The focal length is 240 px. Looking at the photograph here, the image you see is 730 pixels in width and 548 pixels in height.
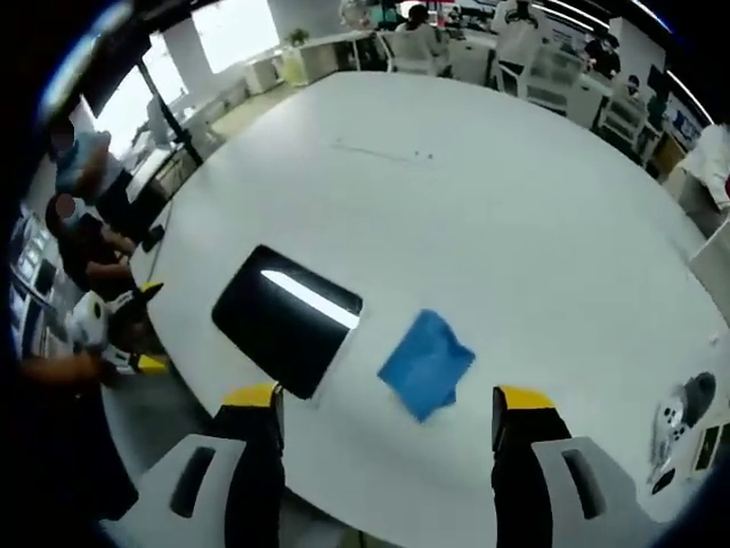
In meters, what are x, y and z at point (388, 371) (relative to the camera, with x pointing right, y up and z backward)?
(0.012, -0.110, -0.273)

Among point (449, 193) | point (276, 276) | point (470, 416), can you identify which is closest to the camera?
point (470, 416)

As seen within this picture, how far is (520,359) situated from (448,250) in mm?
183

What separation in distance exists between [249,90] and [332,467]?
5276 millimetres

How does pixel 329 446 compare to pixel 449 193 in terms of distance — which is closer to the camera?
pixel 329 446

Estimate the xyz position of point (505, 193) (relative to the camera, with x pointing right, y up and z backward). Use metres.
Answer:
(0.232, 0.157, -0.376)

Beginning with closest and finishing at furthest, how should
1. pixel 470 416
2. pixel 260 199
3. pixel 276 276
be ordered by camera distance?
pixel 470 416 < pixel 276 276 < pixel 260 199

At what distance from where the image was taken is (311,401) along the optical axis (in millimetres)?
266

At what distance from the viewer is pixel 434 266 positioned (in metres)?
0.33

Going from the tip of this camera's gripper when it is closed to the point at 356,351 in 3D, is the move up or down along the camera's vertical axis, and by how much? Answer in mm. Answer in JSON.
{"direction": "down", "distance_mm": 34}

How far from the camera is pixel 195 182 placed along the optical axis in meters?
0.55

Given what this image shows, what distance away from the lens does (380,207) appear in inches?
15.22

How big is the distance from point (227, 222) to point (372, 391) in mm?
433

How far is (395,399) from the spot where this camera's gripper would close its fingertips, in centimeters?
15.9

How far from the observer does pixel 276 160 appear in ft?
1.64

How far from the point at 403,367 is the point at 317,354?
4.25 inches

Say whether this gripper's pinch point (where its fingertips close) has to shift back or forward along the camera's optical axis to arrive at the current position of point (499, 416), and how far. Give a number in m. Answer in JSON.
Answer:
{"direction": "back", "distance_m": 0.047}

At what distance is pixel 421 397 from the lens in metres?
0.24

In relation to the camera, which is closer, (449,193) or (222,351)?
(222,351)

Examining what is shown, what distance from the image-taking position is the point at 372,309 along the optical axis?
312 millimetres

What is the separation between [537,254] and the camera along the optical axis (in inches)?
12.52

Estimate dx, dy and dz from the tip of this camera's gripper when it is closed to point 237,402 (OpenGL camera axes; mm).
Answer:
(-69, 5, 50)

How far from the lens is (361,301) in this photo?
312 millimetres

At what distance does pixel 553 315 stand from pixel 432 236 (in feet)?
0.71

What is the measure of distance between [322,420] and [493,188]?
1.504 ft

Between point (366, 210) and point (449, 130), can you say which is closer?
point (366, 210)

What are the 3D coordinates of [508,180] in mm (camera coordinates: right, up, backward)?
(251, 190, -390)
